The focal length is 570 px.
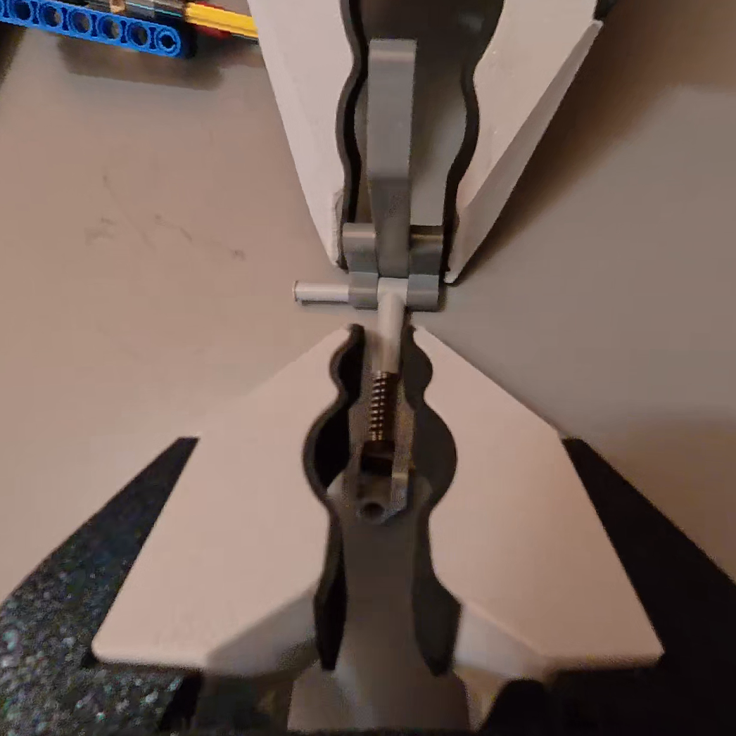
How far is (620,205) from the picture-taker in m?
0.158

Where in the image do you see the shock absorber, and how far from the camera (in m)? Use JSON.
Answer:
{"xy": [383, 397], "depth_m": 0.144}

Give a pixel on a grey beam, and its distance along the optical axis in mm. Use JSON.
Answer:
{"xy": [391, 127], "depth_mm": 104}

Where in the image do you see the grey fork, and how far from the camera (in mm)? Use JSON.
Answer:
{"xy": [391, 273], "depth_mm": 148}

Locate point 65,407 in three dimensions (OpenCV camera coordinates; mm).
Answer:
(-85, 11, 161)

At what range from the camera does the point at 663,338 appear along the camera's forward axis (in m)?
0.148

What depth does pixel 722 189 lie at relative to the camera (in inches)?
6.12

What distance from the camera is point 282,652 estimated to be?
67mm

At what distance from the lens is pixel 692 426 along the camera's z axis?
14.2 centimetres

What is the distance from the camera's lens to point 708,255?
15.2 centimetres

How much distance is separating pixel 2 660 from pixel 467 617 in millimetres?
53

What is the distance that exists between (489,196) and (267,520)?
95 mm

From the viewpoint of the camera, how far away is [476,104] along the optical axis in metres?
0.126

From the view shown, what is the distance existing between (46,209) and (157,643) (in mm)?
155

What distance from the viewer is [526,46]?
12.0cm

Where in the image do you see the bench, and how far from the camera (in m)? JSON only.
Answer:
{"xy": [70, 375], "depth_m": 0.163}

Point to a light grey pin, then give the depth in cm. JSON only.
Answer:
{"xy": [321, 293], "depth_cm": 15.6}

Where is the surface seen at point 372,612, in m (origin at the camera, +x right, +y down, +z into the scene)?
(0.001, 0.062, 0.140)
